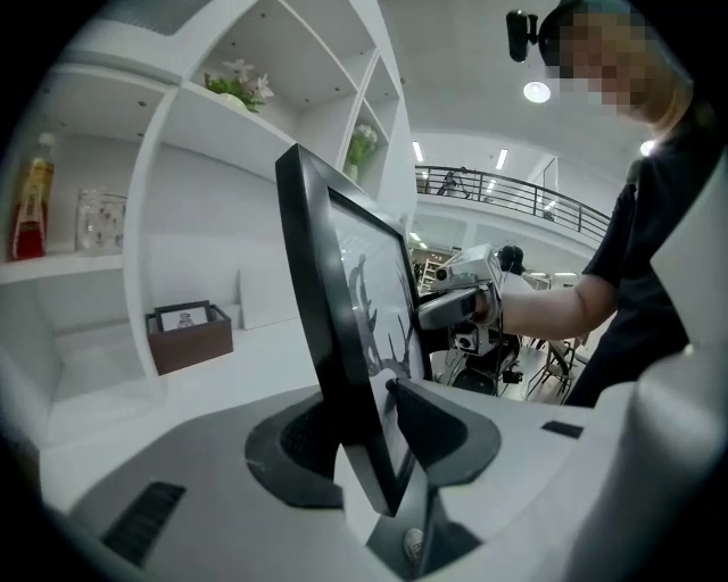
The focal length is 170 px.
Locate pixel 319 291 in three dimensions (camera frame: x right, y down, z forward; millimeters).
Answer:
(-19, -1, 68)

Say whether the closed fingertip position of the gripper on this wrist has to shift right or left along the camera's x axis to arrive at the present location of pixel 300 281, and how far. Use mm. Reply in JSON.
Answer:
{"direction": "left", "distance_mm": 35}

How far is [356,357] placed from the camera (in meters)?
0.08

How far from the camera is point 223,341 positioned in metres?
0.35

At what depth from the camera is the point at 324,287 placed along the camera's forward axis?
0.223 feet

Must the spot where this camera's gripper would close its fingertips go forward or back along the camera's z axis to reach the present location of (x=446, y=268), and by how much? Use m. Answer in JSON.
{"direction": "forward", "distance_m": 0.130}

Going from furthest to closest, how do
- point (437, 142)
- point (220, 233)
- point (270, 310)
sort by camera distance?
point (437, 142)
point (270, 310)
point (220, 233)

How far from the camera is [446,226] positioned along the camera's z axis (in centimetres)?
372.8

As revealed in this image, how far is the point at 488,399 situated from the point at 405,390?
0.05 m

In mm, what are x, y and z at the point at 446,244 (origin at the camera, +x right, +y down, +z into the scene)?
(2038, -1252, 4023)

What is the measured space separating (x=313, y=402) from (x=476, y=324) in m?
0.22

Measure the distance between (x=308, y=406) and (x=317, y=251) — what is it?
0.226 ft

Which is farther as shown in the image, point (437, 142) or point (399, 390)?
point (437, 142)

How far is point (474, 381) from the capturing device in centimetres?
109.0

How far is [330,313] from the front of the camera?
0.07m

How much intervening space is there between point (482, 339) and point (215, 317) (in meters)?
0.61

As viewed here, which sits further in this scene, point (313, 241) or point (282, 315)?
point (282, 315)

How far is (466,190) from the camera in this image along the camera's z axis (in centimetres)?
339.4

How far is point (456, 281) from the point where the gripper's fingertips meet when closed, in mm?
181

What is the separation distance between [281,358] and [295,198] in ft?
1.51

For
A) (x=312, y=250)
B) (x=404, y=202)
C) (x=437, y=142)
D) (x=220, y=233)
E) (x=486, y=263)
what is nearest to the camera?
(x=312, y=250)

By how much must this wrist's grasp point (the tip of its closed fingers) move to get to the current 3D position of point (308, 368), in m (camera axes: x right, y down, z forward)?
(-0.155, 0.139, 0.302)

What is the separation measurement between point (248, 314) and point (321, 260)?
580 millimetres

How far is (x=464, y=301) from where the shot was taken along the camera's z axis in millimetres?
171

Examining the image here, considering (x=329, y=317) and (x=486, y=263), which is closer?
(x=329, y=317)

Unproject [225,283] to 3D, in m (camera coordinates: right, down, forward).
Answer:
(-0.430, -0.033, 0.444)

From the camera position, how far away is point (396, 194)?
1.40 metres
